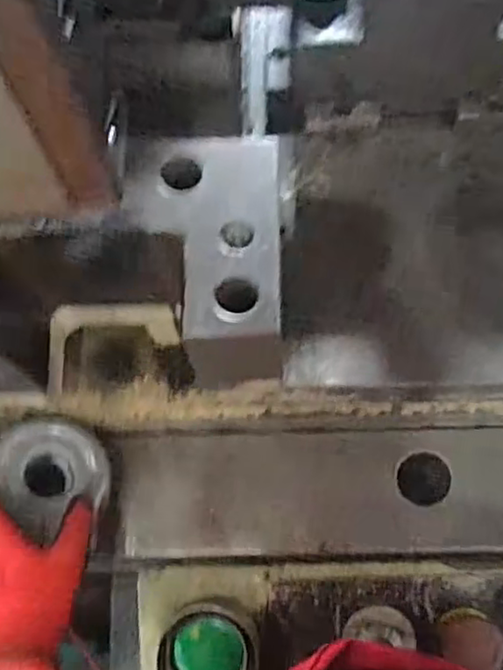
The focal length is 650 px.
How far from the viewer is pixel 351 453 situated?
1.911 feet

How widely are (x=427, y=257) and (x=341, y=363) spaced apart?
10.1 centimetres

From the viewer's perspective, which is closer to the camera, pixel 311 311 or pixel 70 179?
pixel 70 179

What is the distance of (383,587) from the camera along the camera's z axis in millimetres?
550

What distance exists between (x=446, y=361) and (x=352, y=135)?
0.653 ft

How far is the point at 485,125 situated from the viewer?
1.767 ft

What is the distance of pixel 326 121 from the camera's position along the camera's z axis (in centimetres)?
54.7

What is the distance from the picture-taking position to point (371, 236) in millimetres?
521

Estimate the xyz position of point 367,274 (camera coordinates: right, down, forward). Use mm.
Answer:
(90, -42, 511)

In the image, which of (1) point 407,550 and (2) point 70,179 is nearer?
(2) point 70,179

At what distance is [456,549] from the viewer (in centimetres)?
55.3

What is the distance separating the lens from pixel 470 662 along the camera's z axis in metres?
0.517

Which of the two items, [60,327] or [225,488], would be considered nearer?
[60,327]

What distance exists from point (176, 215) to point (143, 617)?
1.163 feet

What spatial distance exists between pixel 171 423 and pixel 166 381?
39 mm

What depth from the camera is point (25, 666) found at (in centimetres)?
38.6

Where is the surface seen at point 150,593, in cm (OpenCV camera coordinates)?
(-9.2, 23.5, 56.1)

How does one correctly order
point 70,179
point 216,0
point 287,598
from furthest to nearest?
point 287,598
point 216,0
point 70,179

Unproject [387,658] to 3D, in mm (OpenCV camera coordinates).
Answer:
(102, 239, 439)

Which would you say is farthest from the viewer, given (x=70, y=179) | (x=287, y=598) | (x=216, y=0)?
(x=287, y=598)

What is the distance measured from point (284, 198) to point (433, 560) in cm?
33.6

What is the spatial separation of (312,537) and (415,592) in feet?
0.350

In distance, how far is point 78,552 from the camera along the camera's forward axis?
0.446 m
